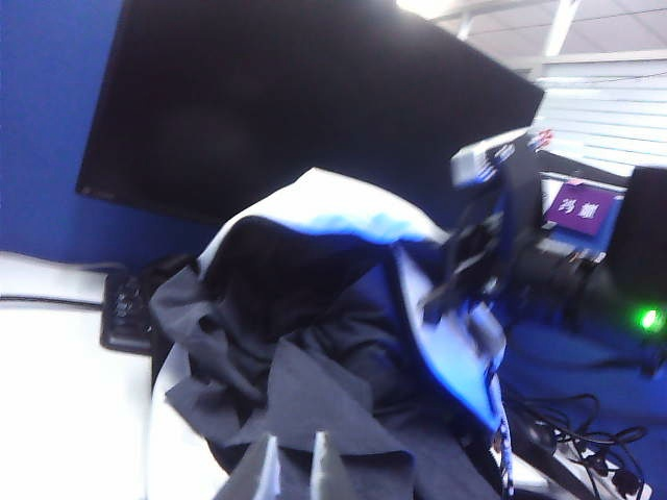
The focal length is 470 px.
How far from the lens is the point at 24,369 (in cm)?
43.0

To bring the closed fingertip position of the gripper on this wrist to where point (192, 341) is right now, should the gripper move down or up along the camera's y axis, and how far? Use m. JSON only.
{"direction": "down", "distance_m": 0.031}

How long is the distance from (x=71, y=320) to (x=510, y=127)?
0.680 m

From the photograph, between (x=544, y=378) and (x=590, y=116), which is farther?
(x=590, y=116)

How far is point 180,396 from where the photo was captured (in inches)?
14.15

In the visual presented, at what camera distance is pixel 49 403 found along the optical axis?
399 mm

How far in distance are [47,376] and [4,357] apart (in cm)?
4.6

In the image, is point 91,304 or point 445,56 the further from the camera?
point 445,56

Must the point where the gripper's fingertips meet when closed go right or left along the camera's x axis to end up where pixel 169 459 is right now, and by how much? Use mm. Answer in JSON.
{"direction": "left", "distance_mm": 110}

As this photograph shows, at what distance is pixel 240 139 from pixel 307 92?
0.347 ft

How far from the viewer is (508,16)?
13.618 ft

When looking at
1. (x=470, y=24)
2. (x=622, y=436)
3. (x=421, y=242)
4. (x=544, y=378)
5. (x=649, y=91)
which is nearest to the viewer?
(x=421, y=242)

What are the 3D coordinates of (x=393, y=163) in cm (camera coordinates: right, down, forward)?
(7.5, -13.0, 69.6)

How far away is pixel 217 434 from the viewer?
343 millimetres

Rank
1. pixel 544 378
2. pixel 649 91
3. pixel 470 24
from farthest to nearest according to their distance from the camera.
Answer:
pixel 470 24 → pixel 649 91 → pixel 544 378

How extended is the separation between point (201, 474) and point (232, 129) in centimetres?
40.1

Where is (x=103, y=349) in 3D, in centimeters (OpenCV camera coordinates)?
(-25.3, 10.4, 50.4)

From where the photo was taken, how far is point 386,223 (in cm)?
37.4

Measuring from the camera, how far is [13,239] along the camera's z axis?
0.651 metres

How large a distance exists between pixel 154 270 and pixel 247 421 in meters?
0.345

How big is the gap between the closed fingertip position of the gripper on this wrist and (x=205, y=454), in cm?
27.5

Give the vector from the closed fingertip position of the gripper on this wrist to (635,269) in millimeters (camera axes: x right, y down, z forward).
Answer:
(184, -27, 190)

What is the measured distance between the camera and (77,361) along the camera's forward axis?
468 mm

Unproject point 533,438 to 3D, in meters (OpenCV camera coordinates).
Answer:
(0.243, 0.238, 0.606)

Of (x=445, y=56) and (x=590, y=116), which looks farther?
(x=590, y=116)

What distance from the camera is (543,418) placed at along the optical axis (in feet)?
2.120

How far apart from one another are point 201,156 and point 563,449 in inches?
25.17
